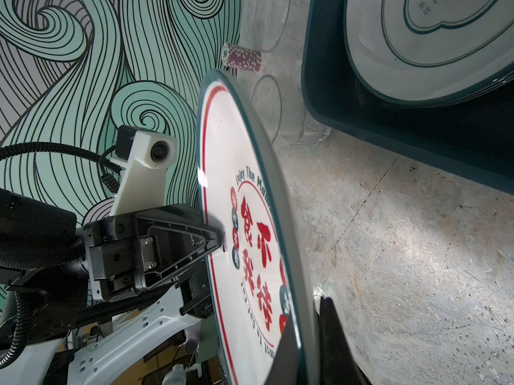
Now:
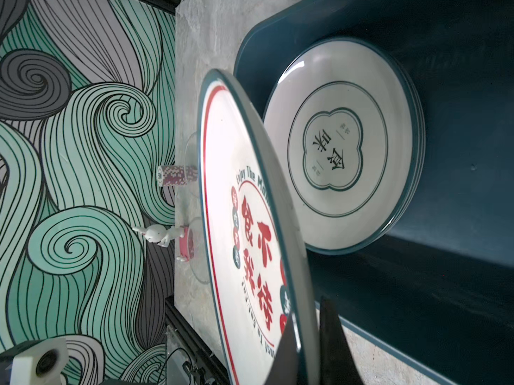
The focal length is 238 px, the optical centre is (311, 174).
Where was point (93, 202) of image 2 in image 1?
[163, 80]
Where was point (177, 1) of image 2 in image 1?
out of view
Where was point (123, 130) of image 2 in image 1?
[192, 8]
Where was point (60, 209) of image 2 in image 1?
[136, 79]
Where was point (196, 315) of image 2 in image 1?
hidden
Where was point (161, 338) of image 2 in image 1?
hidden
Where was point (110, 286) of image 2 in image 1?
[176, 164]
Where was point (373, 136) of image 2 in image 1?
out of view
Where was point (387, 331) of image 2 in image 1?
[511, 179]
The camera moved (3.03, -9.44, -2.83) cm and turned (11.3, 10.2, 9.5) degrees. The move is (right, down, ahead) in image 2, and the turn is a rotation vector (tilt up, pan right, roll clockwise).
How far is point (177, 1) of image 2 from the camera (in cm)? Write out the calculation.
Same point in image 1: out of view, so can't triangulate
Estimated depth: about 59.0 cm
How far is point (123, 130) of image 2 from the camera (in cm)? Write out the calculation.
Same point in image 1: (192, 8)
Lens distortion: small, but non-square pixels can throw off triangulation
Estimated depth: about 56.7 cm
